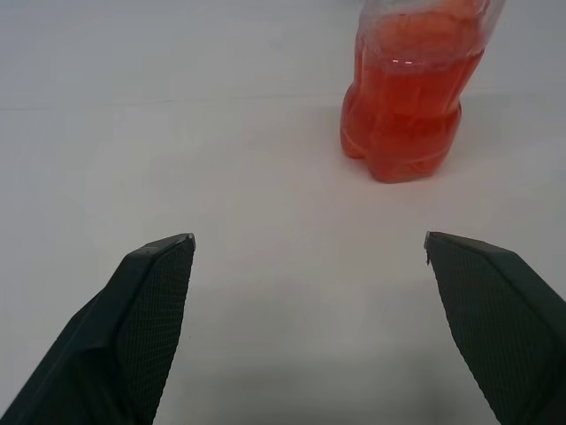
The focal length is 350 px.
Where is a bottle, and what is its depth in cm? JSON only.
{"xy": [419, 48], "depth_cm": 14.4}
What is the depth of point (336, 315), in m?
0.125
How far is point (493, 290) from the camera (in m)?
0.072
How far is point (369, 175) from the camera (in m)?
0.197
